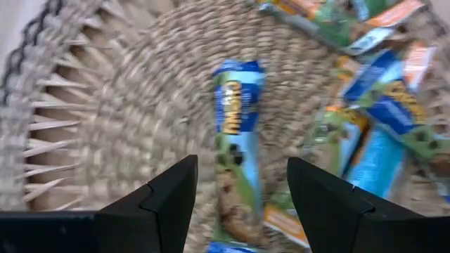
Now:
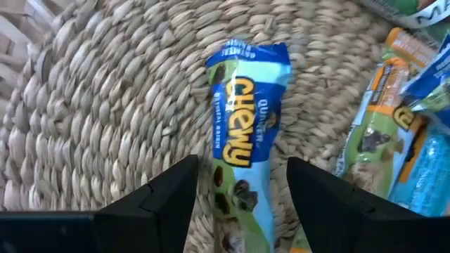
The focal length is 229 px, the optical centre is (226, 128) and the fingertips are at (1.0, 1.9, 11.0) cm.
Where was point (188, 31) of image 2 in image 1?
[201, 57]
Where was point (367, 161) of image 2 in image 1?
[321, 143]
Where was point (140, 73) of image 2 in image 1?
[170, 82]
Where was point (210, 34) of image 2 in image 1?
[215, 59]
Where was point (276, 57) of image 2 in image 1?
[255, 68]
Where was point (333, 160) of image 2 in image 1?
[302, 147]
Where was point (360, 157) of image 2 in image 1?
[316, 141]
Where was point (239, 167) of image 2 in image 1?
[233, 135]
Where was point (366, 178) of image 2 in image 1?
[321, 156]
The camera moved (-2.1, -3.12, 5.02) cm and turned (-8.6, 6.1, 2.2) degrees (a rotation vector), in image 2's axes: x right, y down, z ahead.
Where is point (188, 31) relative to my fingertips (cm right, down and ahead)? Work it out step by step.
In image 1: (201, 57)
Lens distortion: small
Corrected for the turn = (201, 57) rotated by (8.6, -6.1, -2.2) degrees = (170, 17)
Shift in x = 170 - 188 = -18 px
Pixels from centre = 170 - 226 = -56 px
Depth = (focal length * move right - pixels from centre * move ahead) / shift = (229 * (-2.1) - (-56) * 5.02) / (-18) = (-480.9 - (-281.12)) / (-18) = -199.78 / (-18) = 11.1 cm
Right of the camera = (x - centre x) * depth / focal length = (188 - 226) * 11.1 / 229 = -1.8 cm
Down from the camera = (y - centre y) * depth / focal length = (31 - 128) * 11.1 / 229 = -4.7 cm
Offset = (right, down, depth) - fingertips = (-1.8, -4.7, 11.1) - (1.0, 1.9, 11.0) = (-2.8, -6.6, 0.1) cm
Would the fingertips close on that exact spot? no
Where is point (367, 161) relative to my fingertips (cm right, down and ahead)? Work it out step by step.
In image 1: (321, 143)
Lens distortion: small
Corrected for the turn = (321, 143) rotated by (8.6, -6.1, -2.2) degrees = (294, 106)
Shift in x = 294 - 367 = -73 px
Pixels from centre = 294 - 226 = 68 px
Depth = (focal length * move right - pixels from centre * move ahead) / shift = (229 * (-2.1) - 68 * 5.02) / (-73) = (-480.9 - 341.36) / (-73) = -822.26 / (-73) = 11.3 cm
Right of the camera = (x - centre x) * depth / focal length = (367 - 226) * 11.3 / 229 = 7.0 cm
Down from the camera = (y - centre y) * depth / focal length = (161 - 128) * 11.3 / 229 = 1.6 cm
Offset = (right, down, depth) - fingertips = (7.0, 1.6, 11.3) - (1.0, 1.9, 11.0) = (6.0, -0.3, 0.3) cm
Would the fingertips close on that exact spot? no
